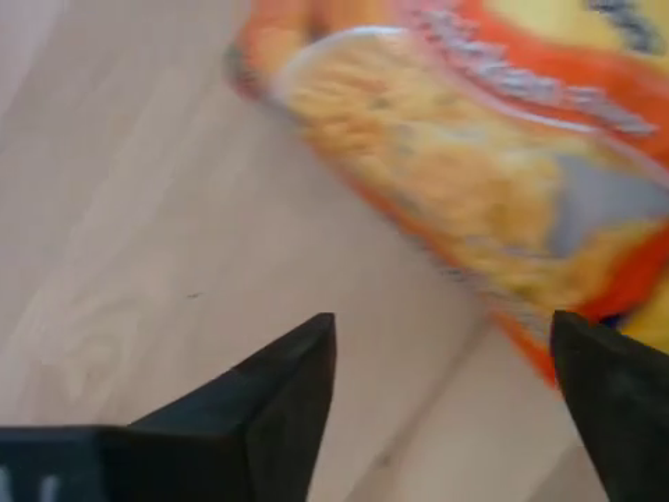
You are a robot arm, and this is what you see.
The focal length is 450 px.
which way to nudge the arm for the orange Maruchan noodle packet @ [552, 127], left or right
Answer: Right.
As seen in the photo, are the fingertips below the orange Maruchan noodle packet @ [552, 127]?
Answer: Yes.
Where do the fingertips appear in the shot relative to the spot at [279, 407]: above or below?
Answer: Above.
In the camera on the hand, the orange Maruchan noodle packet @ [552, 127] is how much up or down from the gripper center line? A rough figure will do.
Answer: Up 5 cm.
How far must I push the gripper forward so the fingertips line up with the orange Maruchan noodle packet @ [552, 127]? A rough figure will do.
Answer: 2 cm.
